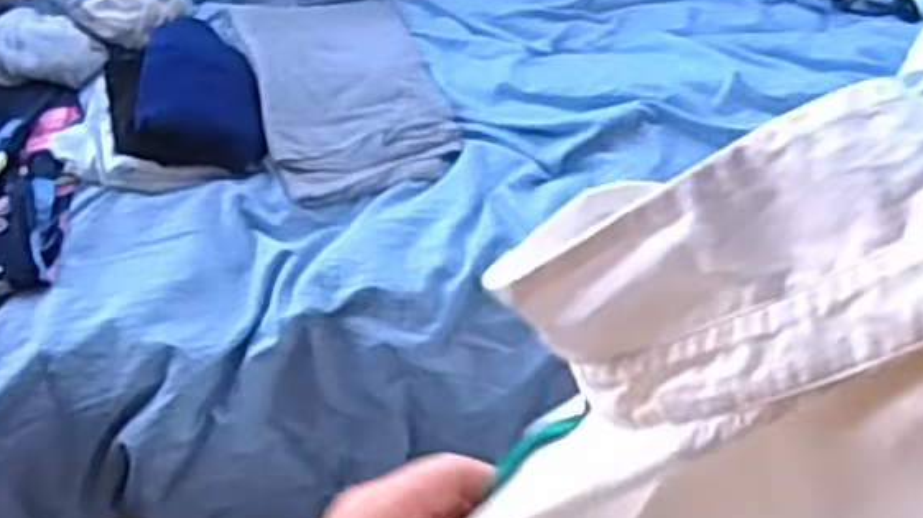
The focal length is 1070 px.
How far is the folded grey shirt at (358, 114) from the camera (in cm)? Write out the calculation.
Edge pixels: (296, 6), (353, 200)
Physical size ≈ 17.6 cm
Apparent size = sqrt((353 - 296)^2 + (200 - 6)^2) = 202 px
Depth = focal length * physical size / apparent size = 1070 * 17.6 / 202 = 93.2 cm
